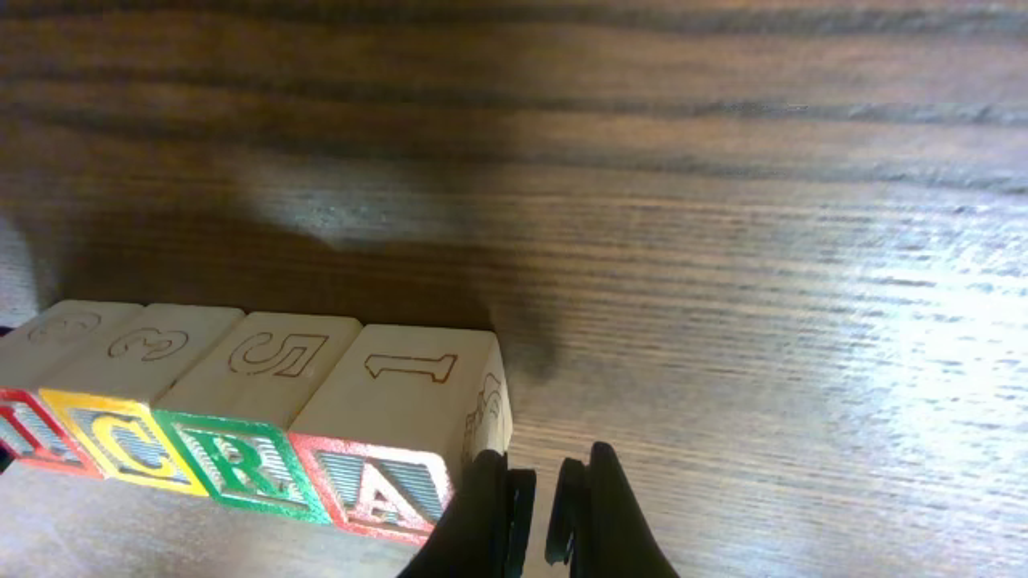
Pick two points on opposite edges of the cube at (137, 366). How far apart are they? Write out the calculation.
Physical span ≈ 4.0 cm
Endpoints: (116, 477), (150, 306)
Span in pixels = √((150 − 116)² + (477 − 306)²) = 174 px
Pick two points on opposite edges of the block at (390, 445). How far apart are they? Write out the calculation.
Physical span ≈ 4.7 cm
Endpoints: (332, 521), (480, 331)
Span in pixels = √((480 − 332)² + (521 − 331)²) = 241 px
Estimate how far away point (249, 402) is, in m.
0.096
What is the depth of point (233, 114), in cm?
9.3
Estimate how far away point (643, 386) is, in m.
0.106
